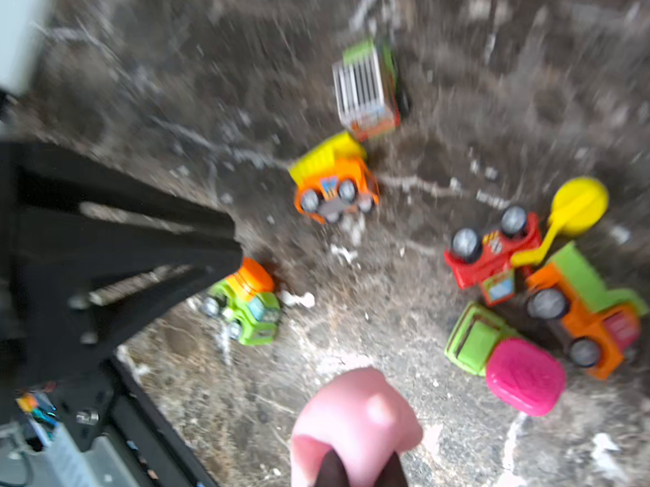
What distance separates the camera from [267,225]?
0.868 feet

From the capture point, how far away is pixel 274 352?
0.825 feet

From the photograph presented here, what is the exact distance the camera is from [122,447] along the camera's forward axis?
0.318 m

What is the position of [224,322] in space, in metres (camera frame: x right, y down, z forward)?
(-0.072, 0.054, 0.276)

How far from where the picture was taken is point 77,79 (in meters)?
0.406

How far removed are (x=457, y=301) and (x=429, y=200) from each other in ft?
0.181

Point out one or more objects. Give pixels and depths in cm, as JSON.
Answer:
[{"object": "pale-pink pig", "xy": [348, 415], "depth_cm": 8.7}]

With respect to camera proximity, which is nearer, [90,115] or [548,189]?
[548,189]

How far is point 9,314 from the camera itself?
111mm

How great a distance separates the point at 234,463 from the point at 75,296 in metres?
0.182

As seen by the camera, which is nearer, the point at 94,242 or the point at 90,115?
the point at 94,242

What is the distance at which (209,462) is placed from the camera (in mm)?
271

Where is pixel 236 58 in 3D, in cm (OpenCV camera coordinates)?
(-6.7, -13.2, 29.5)

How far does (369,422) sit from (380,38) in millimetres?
219

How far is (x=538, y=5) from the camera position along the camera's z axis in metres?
0.187

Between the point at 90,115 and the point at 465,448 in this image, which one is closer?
the point at 465,448

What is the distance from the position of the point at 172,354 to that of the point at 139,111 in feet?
0.667

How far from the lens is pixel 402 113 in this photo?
0.722ft
